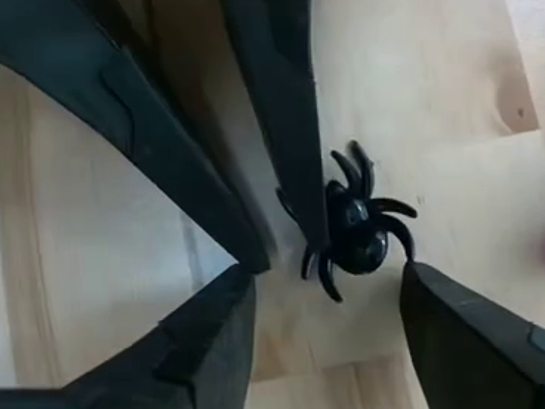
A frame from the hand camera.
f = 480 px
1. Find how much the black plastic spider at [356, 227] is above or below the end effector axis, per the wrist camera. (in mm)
That's 14 mm up, gripper frame.
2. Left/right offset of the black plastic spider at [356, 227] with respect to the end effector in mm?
It's 4 mm to the right.
